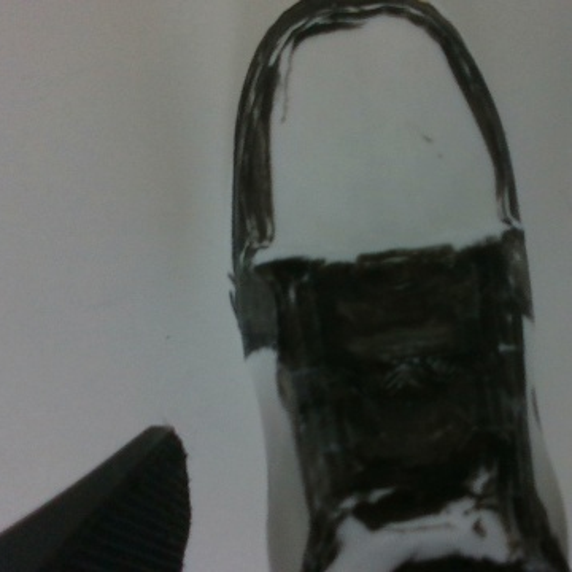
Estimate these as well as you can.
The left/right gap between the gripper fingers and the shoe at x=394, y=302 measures 0.3 centimeters left.
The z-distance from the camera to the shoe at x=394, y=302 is 10.5 centimeters.
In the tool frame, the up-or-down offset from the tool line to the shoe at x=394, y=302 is 3.2 centimeters up.
